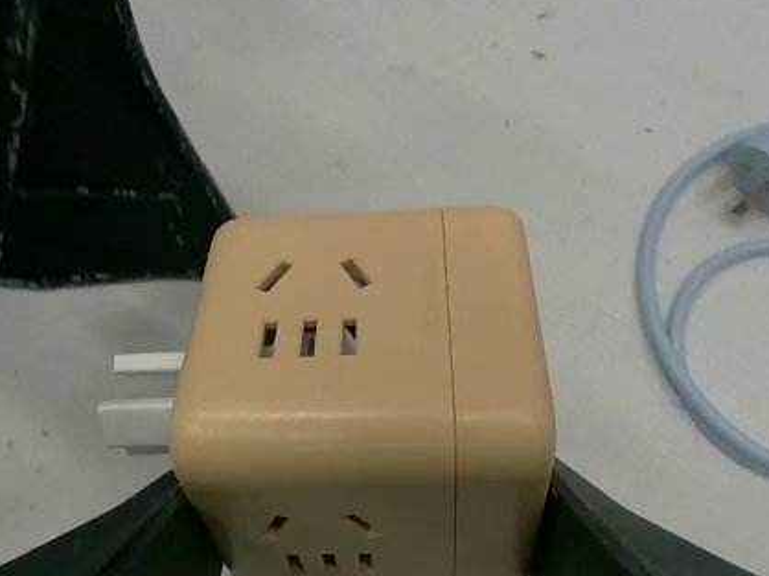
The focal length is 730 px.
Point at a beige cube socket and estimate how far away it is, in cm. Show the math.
Position in the image: (365, 420)
Edges: (176, 409), (551, 397)
Span in the image = √((551 - 176)² + (409 - 397)²) = 375 px
True span ≈ 5.4 cm
Distance = focal length · true span / span in the image = 730 · 5.4 / 375 = 10.5 cm
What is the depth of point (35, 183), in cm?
16.3
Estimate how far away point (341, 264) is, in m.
0.120
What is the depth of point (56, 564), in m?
0.087
